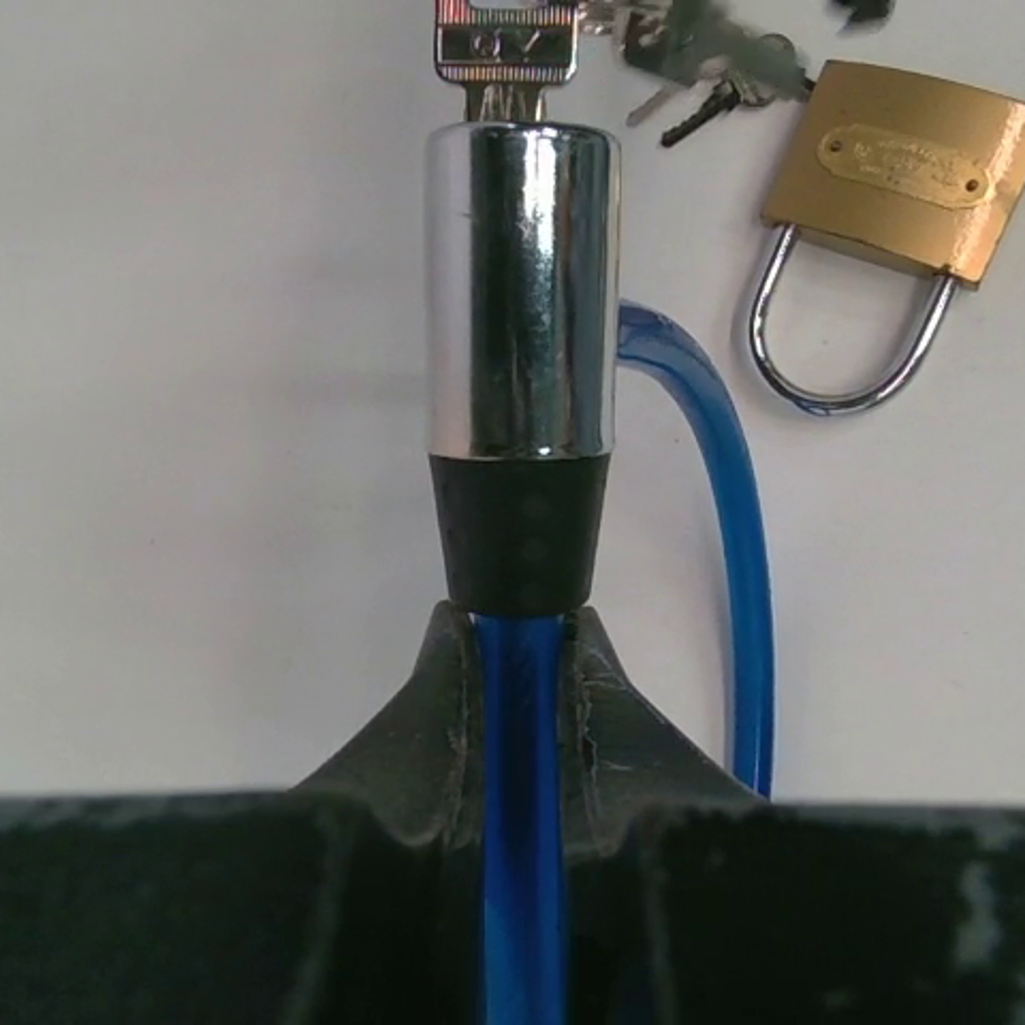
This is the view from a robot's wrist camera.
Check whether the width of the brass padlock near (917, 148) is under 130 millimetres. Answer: yes
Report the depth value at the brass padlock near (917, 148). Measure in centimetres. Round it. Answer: roughly 26 centimetres
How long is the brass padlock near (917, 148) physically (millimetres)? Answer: roughly 98 millimetres
